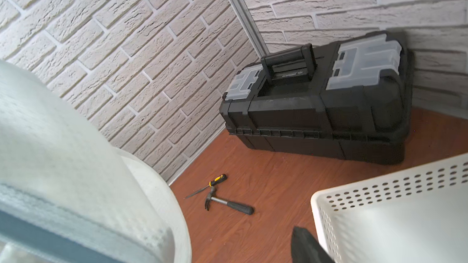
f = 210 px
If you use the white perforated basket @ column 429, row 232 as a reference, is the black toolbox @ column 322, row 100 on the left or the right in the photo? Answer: left
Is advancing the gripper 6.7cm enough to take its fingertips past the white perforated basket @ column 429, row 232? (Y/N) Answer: N
